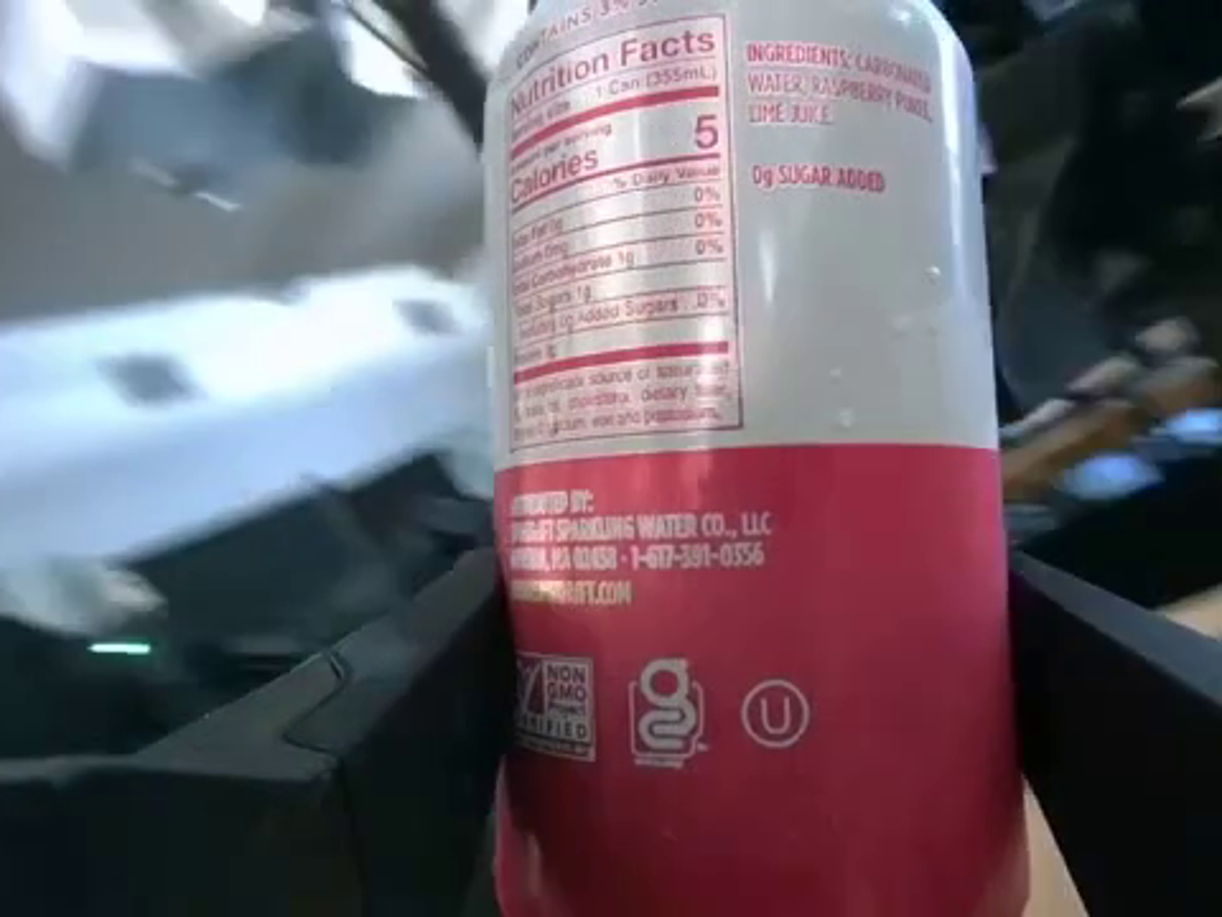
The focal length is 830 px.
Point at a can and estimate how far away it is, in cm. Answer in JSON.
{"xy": [762, 773], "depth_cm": 7.6}
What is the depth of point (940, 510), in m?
0.084
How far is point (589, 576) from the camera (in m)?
0.082
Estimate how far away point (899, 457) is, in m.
0.082
